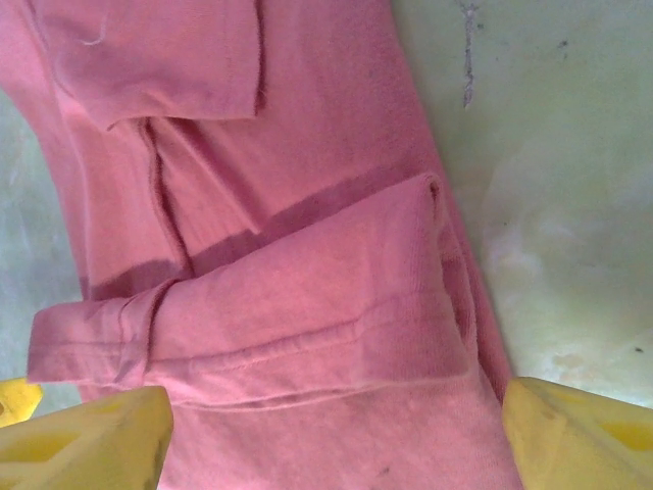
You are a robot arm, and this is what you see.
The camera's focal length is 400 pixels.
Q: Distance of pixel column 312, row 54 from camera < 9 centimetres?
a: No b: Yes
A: a
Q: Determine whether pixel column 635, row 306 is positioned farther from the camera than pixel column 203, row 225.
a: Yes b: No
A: b
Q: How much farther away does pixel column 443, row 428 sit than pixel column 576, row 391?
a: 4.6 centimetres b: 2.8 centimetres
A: a
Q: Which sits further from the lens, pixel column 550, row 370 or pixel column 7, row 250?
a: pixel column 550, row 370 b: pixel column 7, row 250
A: b
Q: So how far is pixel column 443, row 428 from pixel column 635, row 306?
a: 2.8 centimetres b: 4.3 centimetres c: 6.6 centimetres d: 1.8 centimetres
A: c
